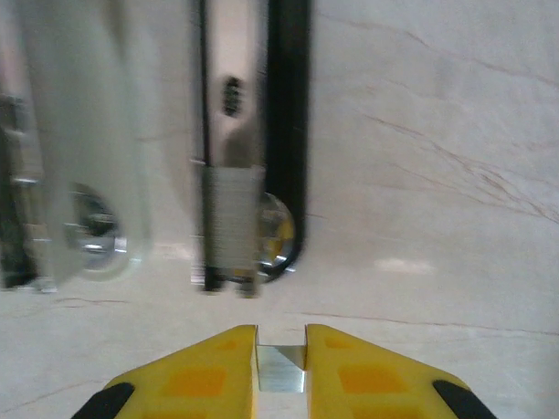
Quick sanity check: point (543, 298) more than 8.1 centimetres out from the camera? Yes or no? Yes
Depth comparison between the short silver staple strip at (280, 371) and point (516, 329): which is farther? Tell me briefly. That would be point (516, 329).
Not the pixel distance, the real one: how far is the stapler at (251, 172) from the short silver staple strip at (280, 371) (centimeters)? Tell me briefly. roughly 5.3 centimetres
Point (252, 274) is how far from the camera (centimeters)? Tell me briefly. It's about 9.0 centimetres away.
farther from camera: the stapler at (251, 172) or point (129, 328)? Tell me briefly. Point (129, 328), by depth.
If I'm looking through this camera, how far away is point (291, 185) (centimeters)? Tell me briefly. Somewhere near 10.5 centimetres.
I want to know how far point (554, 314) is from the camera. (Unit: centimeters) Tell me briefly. Close to 11.7 centimetres.
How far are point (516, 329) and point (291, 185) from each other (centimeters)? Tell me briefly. Somewhere around 9.1 centimetres.
